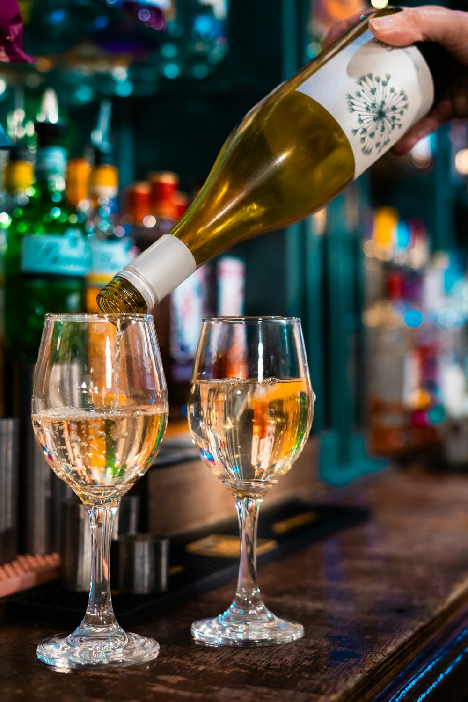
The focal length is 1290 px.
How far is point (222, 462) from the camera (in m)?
0.800
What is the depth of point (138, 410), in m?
0.751
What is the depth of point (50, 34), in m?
1.329
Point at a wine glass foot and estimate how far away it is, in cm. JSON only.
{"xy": [96, 651], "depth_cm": 75.4}
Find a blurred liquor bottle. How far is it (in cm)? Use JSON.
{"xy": [43, 244], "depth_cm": 103.0}
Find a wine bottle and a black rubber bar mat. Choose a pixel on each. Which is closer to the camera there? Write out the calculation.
Wine bottle: at (292, 154), depth ≈ 88.0 cm
Black rubber bar mat: at (196, 566), depth ≈ 97.2 cm
Compare the depths: 88.0 < 97.2
Answer: wine bottle
